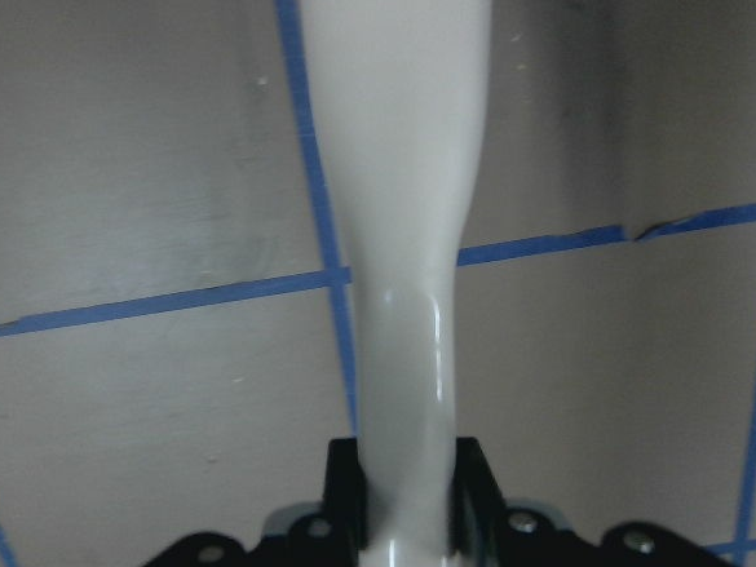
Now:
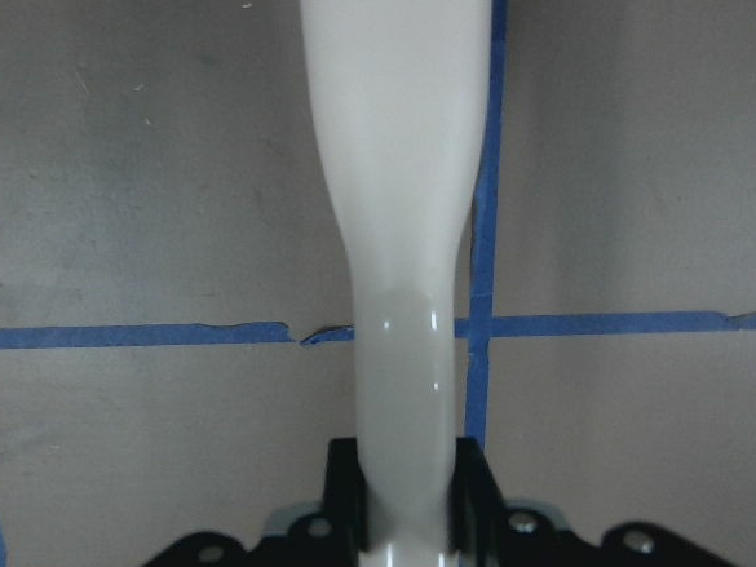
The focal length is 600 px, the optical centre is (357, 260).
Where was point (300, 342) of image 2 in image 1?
[632, 240]
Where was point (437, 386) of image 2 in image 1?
moved
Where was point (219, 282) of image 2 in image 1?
[567, 197]
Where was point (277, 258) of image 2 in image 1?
[617, 170]
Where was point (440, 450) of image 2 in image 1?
moved
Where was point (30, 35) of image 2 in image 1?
hidden
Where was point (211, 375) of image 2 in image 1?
[555, 278]
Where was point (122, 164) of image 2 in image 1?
[494, 107]
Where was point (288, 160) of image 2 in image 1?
[633, 84]
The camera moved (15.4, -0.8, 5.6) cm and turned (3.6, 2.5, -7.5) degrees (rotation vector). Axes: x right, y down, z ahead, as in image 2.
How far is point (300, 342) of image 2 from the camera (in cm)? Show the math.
In image 1: (632, 240)
Lens distortion: small
Corrected for the turn = (632, 240) rotated by (-3.6, -2.5, 7.5) degrees = (599, 311)
Shift in x = 599 − 300 = 299 px
Pixels from centre = 599 − 357 = 242 px
Depth = (focal length × move right − pixels from centre × move ahead) / shift = (600 × 15.4 − 242 × 5.6) / 299 = (9240 − 1355.2) / 299 = 7884.8 / 299 = 26.4 cm
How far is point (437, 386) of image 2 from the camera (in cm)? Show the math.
In image 1: it moved, so can't triangulate
Depth by eye ≈ 13.3 cm
